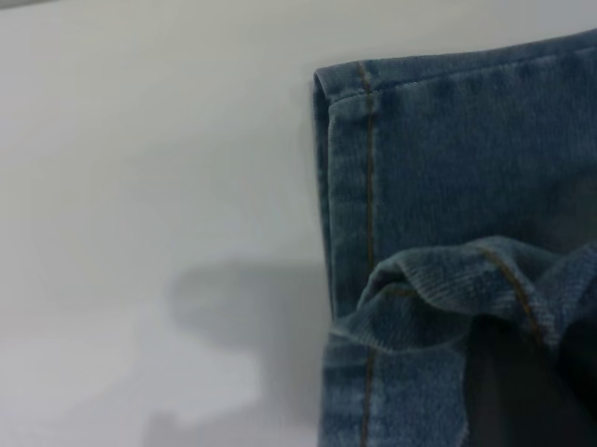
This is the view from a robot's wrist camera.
Seen from the camera, of the point at (249, 335) and the point at (383, 59) the further one is the point at (383, 59).
The direct distance between the point at (383, 59) and the point at (234, 15) works out to 0.068 m.
In camera coordinates, the point at (201, 329) has a depth of 0.216 m.
The distance from the point at (489, 23) to the point at (547, 408) is 0.212 m.
Judging by eye, the point at (547, 408) is 0.090 m from the camera.
The distance separating the point at (201, 329) and the point at (73, 408) is roughly 0.052 m.
